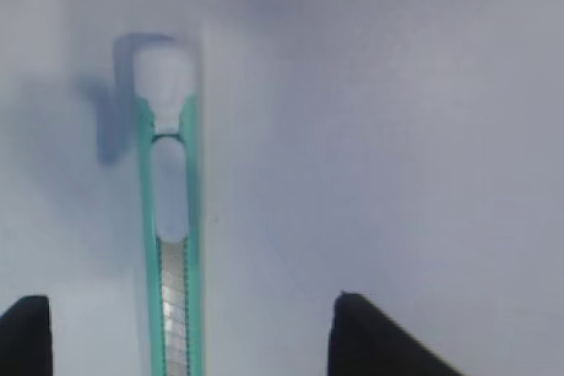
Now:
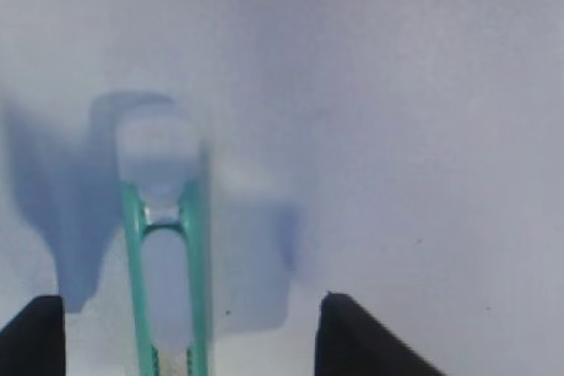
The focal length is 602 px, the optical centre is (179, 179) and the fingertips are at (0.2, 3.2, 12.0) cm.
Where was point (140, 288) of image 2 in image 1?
[148, 186]
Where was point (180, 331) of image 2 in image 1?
[179, 223]
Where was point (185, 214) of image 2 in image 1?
[184, 126]
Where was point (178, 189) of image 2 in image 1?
[180, 104]
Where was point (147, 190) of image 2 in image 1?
[156, 105]
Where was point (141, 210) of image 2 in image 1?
[151, 121]
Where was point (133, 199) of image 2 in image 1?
[144, 111]
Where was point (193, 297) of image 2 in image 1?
[189, 195]
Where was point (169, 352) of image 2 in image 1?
[170, 240]
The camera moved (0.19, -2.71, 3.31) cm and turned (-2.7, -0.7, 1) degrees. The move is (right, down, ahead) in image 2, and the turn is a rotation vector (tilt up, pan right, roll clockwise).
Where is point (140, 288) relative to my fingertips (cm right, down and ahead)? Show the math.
In image 1: (148, 186)
Lens distortion: small
With the camera's turn undone = (148, 186) rotated by (2.7, 0.7, -1) degrees = (155, 158)
Shift in y = 158 − 288 = -130 px
Pixels from centre = 158 − 179 = -21 px
Depth = (focal length × move down − pixels from centre × move ahead) / shift = (602 × (-2.71) − (-21) × 3.31) / (-130) = (-1631.42 − (-69.51)) / (-130) = -1561.91 / (-130) = 12.0 cm
Right of the camera = (x − centre x) × depth / focal length = (140 − 179) × 12.0 / 602 = -0.8 cm
Down from the camera = (y − centre y) × depth / focal length = (288 − 179) × 12.0 / 602 = 2.2 cm
Offset = (right, down, depth) − fingertips = (-0.8, 2.2, 12.0) − (0.2, 3.2, 12.0) = (-1.0, -1.0, 0.0) cm
If I closed now, would that point be between the fingertips? yes
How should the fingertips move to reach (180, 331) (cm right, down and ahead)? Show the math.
In image 1: (179, 223)
Lens distortion: small
With the camera's turn undone = (179, 223) rotated by (2.7, 0.7, -1) degrees = (187, 194)
Shift in y = 194 − 331 = -137 px
Pixels from centre = 194 − 179 = 15 px
Depth = (focal length × move down − pixels from centre × move ahead) / shift = (602 × (-2.71) − 15 × 3.31) / (-137) = (-1631.42 − 49.65) / (-137) = -1681.07 / (-137) = 12.3 cm
Right of the camera = (x − centre x) × depth / focal length = (180 − 179) × 12.3 / 602 = 0.0 cm
Down from the camera = (y − centre y) × depth / focal length = (331 − 179) × 12.3 / 602 = 3.1 cm
Offset = (right, down, depth) − fingertips = (0.0, 3.1, 12.3) − (0.2, 3.2, 12.0) = (-0.2, -0.1, 0.3) cm
If I closed now, would that point be between the fingertips? yes
